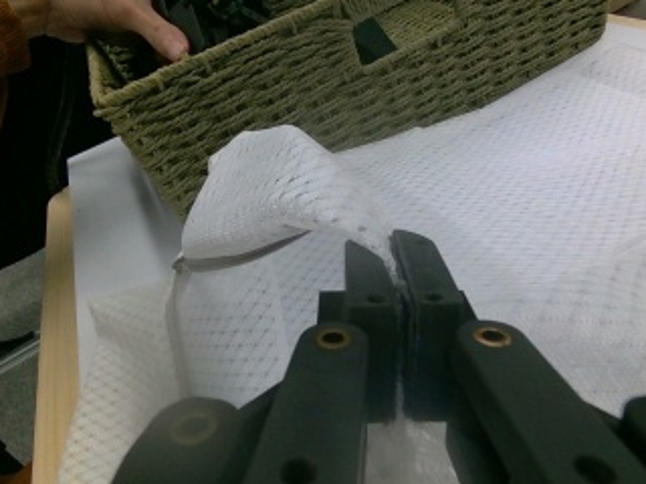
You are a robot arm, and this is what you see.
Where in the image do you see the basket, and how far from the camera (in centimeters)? (404, 69), 30 centimeters
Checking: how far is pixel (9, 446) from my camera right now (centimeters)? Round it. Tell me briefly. Measured from the camera, pixel (9, 446) is 109 centimeters away.
